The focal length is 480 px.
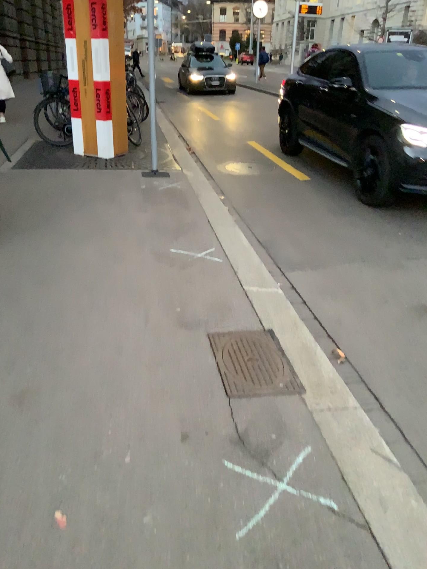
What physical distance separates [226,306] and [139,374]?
2.63 feet

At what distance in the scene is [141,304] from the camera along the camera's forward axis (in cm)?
281

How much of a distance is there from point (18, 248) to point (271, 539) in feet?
9.20

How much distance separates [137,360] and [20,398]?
0.55m

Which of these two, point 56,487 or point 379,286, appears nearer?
point 56,487

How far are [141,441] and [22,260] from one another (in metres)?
1.99

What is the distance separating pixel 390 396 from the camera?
7.50 feet

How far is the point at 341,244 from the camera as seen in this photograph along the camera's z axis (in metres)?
4.11

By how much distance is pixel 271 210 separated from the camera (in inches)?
190

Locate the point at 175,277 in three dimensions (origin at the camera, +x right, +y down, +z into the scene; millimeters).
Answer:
(-254, -45, 3157)

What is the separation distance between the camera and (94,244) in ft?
11.9

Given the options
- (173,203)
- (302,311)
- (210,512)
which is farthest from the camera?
(173,203)

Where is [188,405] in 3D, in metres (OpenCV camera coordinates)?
(-0.11, 0.52, 2.03)

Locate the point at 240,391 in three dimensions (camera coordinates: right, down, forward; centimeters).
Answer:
(12, 48, 214)

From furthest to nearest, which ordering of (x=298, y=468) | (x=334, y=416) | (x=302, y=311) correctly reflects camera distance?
(x=302, y=311) > (x=334, y=416) > (x=298, y=468)

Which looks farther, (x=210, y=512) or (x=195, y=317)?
(x=195, y=317)

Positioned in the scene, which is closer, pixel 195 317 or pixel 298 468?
pixel 298 468

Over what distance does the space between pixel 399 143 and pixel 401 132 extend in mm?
109

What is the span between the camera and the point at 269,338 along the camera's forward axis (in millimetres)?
2564

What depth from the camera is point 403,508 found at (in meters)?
1.63

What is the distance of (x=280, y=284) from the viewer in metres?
3.36

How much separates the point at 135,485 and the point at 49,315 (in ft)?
4.26

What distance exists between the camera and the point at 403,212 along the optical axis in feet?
16.0
